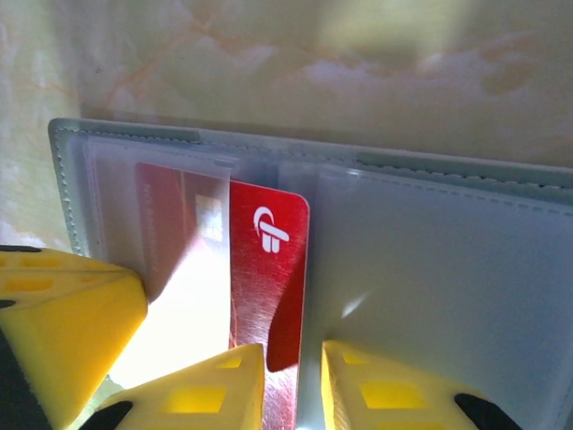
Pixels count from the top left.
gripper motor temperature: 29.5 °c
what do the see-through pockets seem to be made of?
they look like they're made of clear plastic.

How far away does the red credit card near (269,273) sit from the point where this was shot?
9.9 centimeters

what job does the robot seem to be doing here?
moving a card in or out of a holder

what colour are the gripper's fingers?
yellow with some black

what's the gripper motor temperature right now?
the gripper motor is at 29.5 °c.

